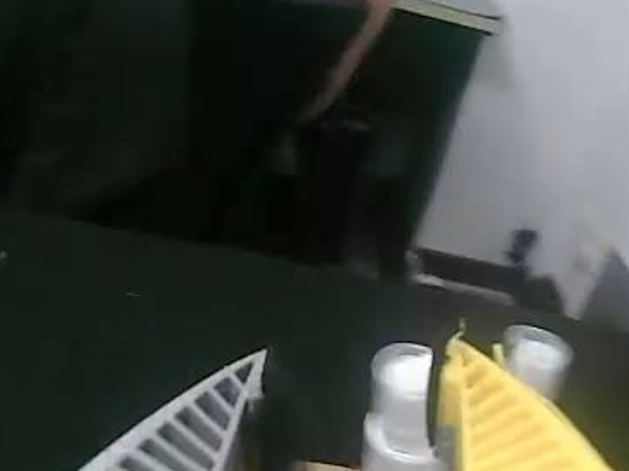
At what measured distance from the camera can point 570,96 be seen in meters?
1.805

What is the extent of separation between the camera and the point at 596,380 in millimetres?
504

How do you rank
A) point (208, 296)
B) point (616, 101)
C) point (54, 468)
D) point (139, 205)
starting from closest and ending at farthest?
1. point (54, 468)
2. point (208, 296)
3. point (139, 205)
4. point (616, 101)

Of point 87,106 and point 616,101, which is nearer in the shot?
point 87,106

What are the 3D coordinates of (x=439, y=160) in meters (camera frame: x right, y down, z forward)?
(0.306, -0.185, 1.907)

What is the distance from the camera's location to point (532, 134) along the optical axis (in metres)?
1.877

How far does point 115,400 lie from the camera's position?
40.4 centimetres

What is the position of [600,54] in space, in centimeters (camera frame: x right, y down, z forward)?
(64.7, -41.0, 174.2)

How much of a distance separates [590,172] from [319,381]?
4.601 ft

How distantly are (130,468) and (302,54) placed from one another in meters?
0.585

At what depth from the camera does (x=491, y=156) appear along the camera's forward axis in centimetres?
194.3

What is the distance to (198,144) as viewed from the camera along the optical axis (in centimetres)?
65.1

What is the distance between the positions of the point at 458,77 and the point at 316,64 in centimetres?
116.5

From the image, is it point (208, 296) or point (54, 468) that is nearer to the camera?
point (54, 468)

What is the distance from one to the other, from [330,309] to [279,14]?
9.94 inches

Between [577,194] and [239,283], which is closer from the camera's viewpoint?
[239,283]

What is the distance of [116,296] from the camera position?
477mm

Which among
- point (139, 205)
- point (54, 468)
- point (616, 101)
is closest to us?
point (54, 468)

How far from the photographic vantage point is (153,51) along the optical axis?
1.871 ft

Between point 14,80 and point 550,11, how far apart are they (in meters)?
1.462

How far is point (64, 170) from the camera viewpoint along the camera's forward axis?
573 mm

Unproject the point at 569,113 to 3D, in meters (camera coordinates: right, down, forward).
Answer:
(0.602, -0.289, 1.824)

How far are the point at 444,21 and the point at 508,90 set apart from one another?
0.876 ft
